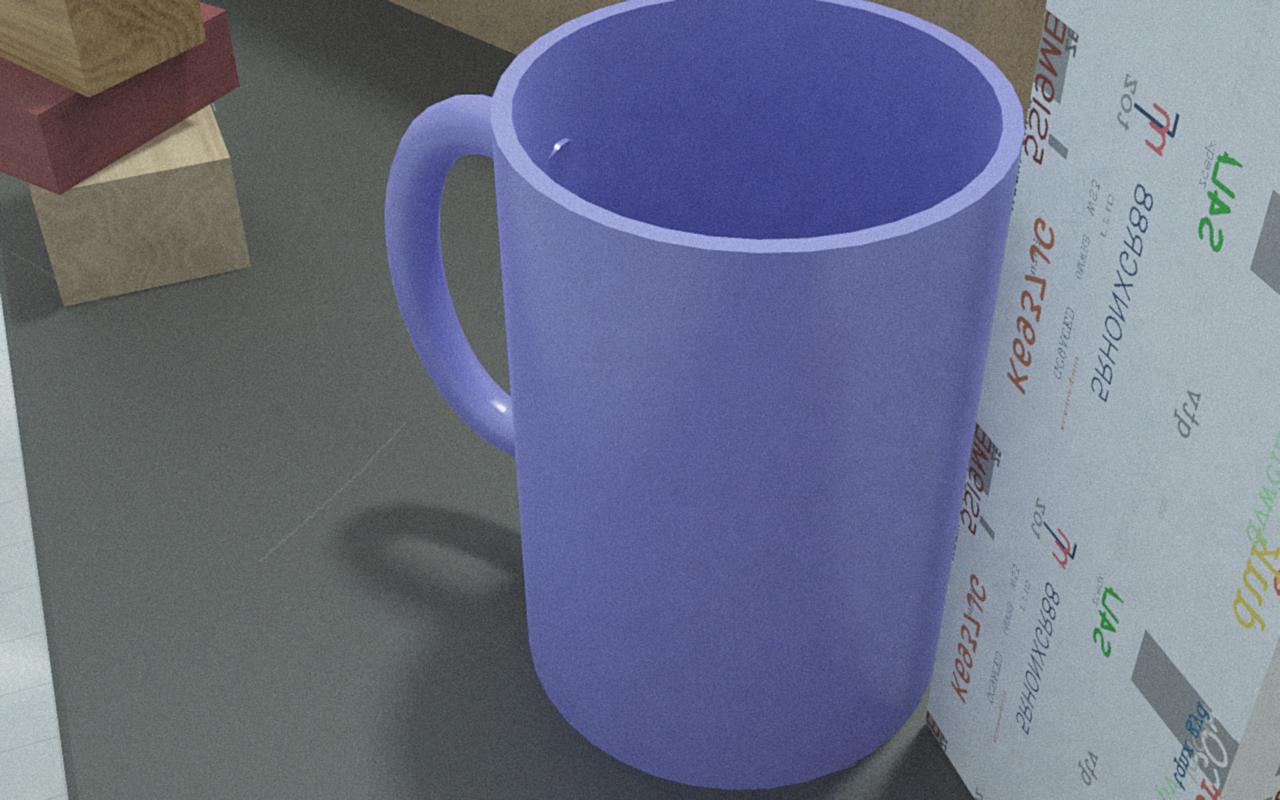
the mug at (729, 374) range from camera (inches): 8.6
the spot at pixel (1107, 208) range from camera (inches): 7.8
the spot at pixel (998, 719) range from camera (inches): 10.2
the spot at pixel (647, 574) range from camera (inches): 9.8
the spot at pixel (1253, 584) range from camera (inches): 7.3
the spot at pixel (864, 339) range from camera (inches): 8.6
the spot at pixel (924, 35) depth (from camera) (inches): 10.0
